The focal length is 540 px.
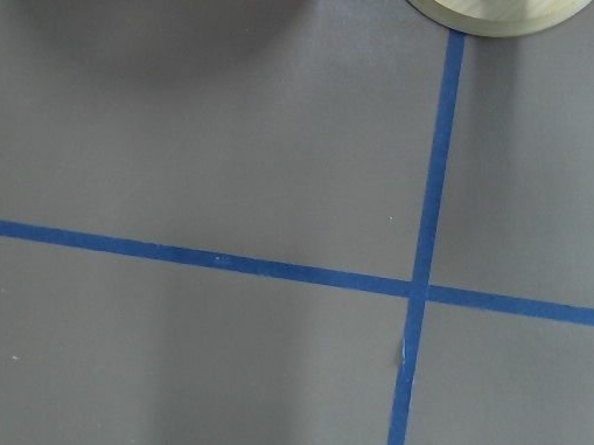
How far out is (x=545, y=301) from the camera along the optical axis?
0.320 meters

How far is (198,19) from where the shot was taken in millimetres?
337

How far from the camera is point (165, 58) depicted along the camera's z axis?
0.338m

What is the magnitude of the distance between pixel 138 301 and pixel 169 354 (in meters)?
0.038

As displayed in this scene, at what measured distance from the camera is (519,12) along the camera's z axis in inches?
12.38

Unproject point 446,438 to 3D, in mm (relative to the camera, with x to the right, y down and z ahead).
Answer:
(89, 129, 322)

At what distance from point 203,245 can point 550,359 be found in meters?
0.218

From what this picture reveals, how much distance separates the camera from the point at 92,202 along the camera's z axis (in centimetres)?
33.9

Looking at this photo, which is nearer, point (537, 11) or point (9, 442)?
point (537, 11)

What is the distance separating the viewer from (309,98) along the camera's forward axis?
33.2 centimetres

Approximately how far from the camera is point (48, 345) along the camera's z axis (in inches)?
13.34

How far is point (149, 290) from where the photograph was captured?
1.101ft

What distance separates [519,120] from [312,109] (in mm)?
125

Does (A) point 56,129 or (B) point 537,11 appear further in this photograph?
(A) point 56,129

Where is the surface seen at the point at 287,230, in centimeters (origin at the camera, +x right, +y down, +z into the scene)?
(-0.6, 0.5, 33.1)

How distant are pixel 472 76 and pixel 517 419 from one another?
207 mm

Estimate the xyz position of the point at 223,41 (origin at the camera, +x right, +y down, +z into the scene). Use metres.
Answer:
(-0.046, -0.113, 0.336)

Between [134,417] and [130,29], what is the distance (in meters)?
0.243

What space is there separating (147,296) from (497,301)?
21.3cm

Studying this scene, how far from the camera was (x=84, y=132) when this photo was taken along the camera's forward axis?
0.341m

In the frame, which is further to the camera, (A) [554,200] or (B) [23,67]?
(B) [23,67]
